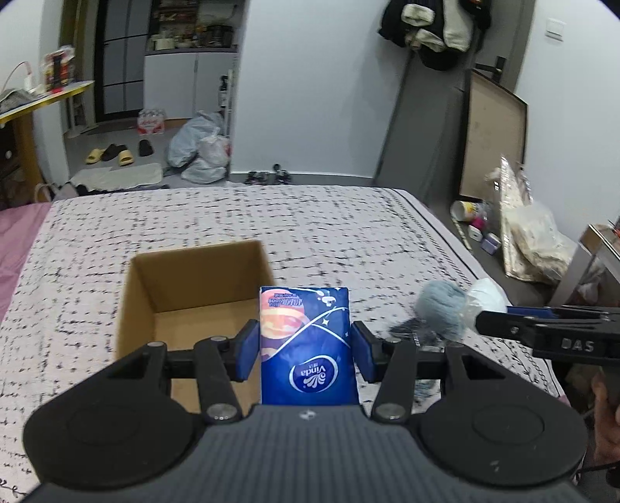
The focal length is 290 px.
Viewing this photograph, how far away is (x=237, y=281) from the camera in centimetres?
33.7

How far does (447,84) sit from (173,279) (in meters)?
1.387

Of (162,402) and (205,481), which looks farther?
(162,402)

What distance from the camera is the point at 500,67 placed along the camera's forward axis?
2.481ft

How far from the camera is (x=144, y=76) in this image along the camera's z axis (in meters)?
1.812

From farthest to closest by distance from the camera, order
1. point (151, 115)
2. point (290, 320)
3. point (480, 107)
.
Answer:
point (151, 115)
point (480, 107)
point (290, 320)

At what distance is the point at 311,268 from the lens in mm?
458

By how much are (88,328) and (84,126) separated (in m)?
3.066

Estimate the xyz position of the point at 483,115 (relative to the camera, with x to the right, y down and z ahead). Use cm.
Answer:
(54.6, -44.3, 68.9)

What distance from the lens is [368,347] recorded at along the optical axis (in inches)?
4.31

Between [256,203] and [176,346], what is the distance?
0.360 metres

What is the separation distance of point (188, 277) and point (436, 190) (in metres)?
0.729

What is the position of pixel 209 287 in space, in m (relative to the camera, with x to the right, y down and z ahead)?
(-0.115, 0.035, 0.329)

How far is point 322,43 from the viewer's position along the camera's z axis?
114.2 cm

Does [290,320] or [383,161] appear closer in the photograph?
[290,320]

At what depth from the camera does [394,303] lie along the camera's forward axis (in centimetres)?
42.9

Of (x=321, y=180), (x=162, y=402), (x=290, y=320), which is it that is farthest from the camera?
(x=321, y=180)

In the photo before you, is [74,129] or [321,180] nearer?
[321,180]

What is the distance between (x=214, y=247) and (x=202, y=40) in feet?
8.875

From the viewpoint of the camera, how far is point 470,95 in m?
0.638

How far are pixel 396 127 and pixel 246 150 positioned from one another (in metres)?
0.863

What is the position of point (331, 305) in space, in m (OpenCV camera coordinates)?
(0.012, 0.023, 0.142)

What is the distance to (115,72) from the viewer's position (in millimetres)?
1989
